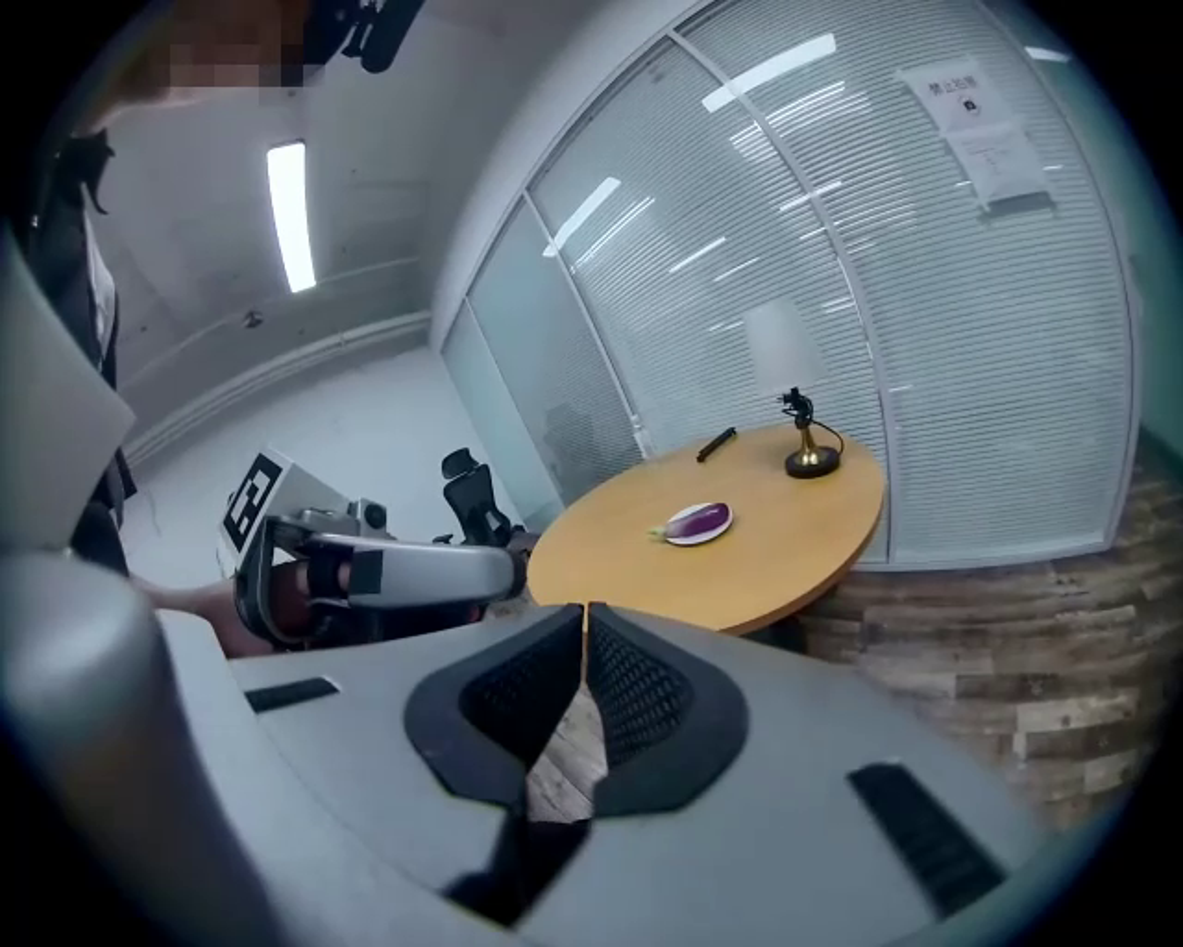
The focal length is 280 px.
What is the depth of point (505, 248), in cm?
148.6
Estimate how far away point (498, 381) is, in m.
2.220
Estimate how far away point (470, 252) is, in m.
1.691
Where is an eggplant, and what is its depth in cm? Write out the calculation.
Location: (701, 520)
Opposite edges: (659, 538), (729, 509)
Apparent size = √((729 - 659)² + (538 - 509)²) = 76 px
Actual size ≈ 15.9 cm
Depth = focal length · actual size / apparent size = 280 · 15.9 / 76 = 58.6 cm
